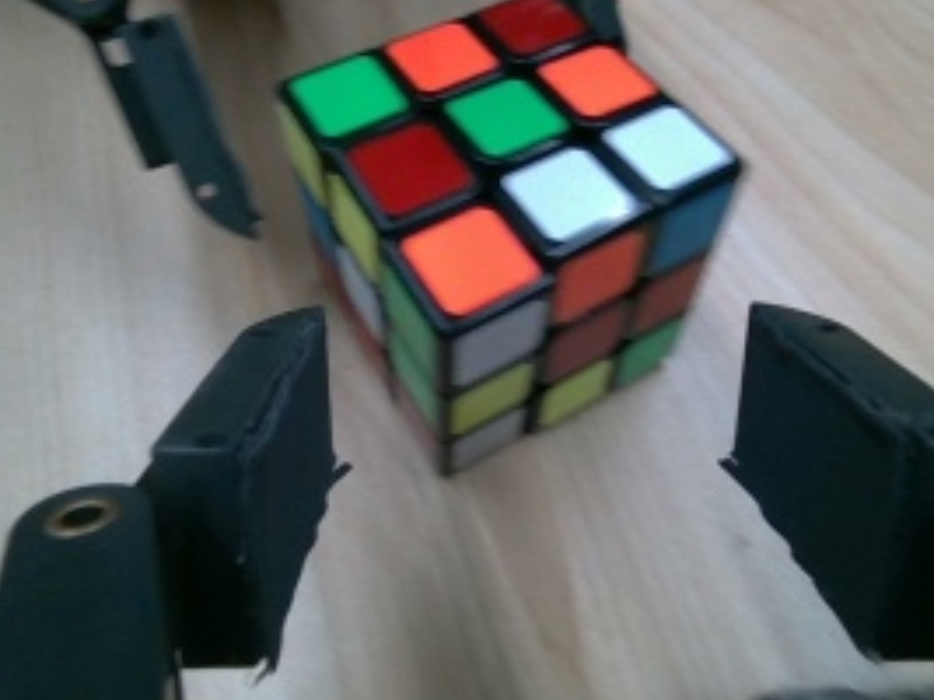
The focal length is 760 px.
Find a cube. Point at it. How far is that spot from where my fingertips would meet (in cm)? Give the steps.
Where the fingertips would meet: pixel (530, 362), depth ≈ 11.2 cm
Cube: pixel (515, 180), depth ≈ 11.4 cm
Forward = object depth - fingertip depth = 11.4 - 11.2 = 0.2 cm
Right of the fingertips ≈ -0.2 cm
Down from the fingertips ≈ -2.7 cm
Total distance = √(forward² + right² + down²) = √(0.2² + (-0.2)² + (-2.7)²) = 2.7 cm
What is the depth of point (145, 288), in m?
0.171
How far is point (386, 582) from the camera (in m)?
0.137
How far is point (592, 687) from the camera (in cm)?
12.9
